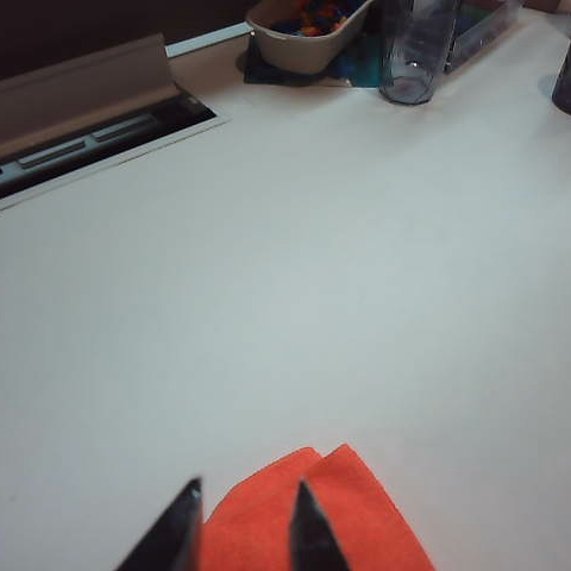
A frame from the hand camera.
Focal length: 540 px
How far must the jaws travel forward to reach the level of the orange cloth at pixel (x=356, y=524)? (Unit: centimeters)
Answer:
around 12.7 cm
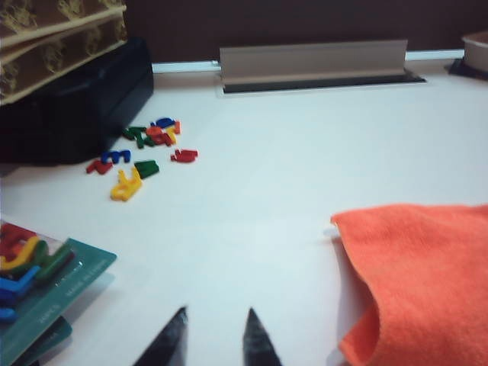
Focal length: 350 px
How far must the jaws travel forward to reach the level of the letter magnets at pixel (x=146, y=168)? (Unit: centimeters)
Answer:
around 28.4 cm
